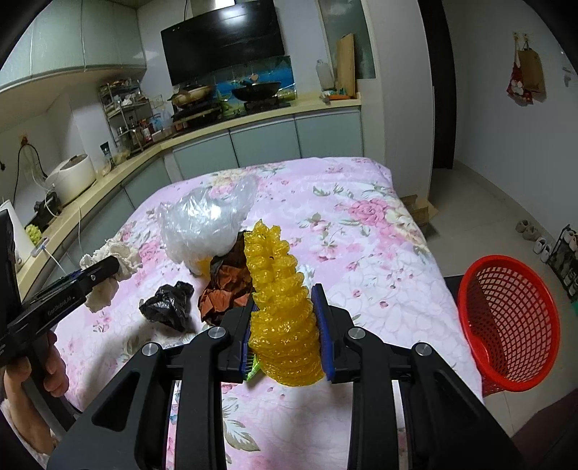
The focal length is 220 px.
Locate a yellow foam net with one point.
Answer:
[282, 307]

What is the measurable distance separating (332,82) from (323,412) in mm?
1740

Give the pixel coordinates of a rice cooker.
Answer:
[72,176]

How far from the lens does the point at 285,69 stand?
1.311 meters

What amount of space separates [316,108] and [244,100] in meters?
0.479

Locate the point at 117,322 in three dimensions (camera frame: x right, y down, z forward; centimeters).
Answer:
(-24.9, 12.5, 23.8)

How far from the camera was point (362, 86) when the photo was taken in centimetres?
92.3

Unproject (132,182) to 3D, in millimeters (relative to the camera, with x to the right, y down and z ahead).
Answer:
(-715, -253, 821)

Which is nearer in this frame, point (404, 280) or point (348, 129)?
point (404, 280)

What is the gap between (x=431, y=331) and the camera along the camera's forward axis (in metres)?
0.166

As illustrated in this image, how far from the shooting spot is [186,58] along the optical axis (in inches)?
42.06

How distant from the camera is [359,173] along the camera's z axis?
0.454m

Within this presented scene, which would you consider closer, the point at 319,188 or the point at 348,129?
the point at 319,188

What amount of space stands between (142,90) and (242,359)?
195.4 cm

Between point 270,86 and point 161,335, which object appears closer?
point 161,335

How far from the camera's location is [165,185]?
3.728 ft

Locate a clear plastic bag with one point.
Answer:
(206, 223)

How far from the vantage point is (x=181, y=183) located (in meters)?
0.581

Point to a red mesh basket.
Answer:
[509, 325]

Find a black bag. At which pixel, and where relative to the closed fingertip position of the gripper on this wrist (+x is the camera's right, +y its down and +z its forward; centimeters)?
(168,306), offset (-12.7, 3.7, 7.6)

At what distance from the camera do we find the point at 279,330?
0.080 m

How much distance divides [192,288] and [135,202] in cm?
83.8
